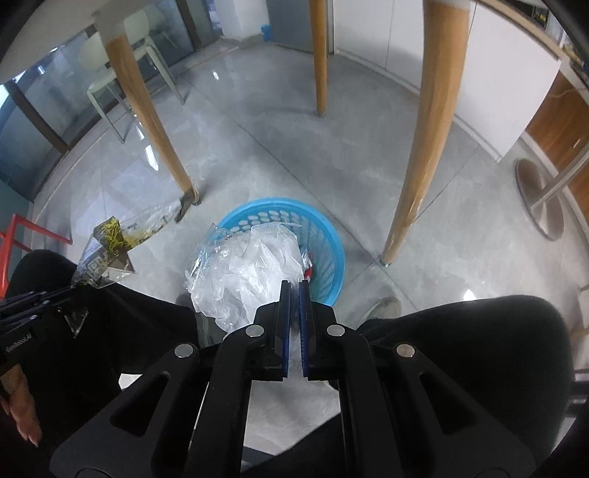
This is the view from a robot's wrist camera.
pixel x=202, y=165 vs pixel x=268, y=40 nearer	Pixel x=202, y=165.
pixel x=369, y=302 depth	60 centimetres.
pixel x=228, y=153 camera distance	86 centimetres.
